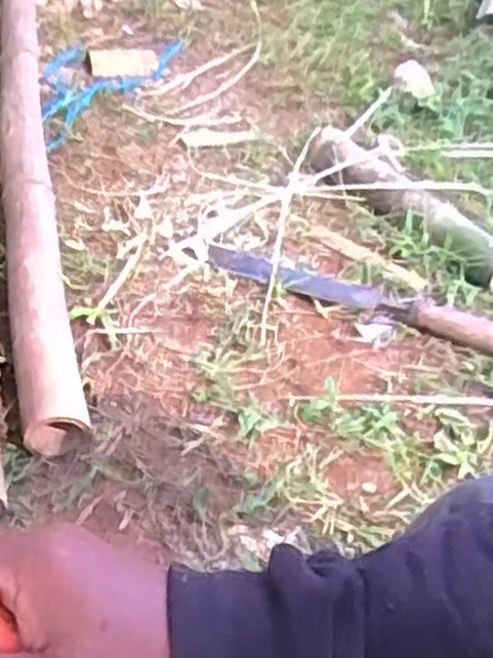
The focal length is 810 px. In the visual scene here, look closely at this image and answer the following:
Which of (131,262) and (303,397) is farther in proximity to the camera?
(131,262)

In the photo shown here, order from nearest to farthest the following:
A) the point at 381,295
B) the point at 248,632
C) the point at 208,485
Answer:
the point at 248,632 → the point at 208,485 → the point at 381,295

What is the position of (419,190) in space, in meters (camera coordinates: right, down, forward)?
(0.263, -0.211, 1.270)

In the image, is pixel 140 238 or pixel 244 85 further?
pixel 244 85

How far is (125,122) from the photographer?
57.61 inches

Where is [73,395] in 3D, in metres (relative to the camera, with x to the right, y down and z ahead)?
(-0.178, 0.068, 0.825)

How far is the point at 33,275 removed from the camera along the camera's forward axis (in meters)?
0.97

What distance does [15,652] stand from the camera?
0.930ft

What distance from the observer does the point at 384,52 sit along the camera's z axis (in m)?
1.83

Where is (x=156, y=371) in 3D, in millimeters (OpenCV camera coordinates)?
(-106, 50, 947)

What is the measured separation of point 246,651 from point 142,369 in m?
0.68

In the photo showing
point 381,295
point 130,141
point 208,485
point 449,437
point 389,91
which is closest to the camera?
point 208,485

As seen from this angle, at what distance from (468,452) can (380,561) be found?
25.12 inches

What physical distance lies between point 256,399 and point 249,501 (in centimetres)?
15.9

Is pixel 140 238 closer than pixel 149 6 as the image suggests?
Yes

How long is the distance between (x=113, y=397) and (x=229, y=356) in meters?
0.16

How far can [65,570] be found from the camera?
0.28m

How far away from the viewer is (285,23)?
194.2 centimetres

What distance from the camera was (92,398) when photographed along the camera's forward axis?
0.90 m

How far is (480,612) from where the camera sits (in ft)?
0.96

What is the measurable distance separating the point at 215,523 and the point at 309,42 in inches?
54.37

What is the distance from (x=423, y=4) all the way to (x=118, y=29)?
81.0cm

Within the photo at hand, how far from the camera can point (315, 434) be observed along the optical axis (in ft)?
2.99
